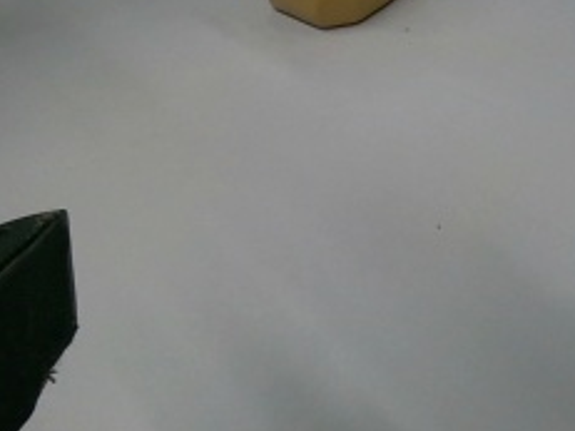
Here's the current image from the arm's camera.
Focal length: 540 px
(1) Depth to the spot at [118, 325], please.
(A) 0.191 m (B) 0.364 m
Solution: A
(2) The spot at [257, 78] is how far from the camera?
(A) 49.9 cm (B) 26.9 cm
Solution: B
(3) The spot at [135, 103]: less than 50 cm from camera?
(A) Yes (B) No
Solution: A
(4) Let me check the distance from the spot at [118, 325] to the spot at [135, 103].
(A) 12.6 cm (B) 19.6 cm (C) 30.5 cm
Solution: A
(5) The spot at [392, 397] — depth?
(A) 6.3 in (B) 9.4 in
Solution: A
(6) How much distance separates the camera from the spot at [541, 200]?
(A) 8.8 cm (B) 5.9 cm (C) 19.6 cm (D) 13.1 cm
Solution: C
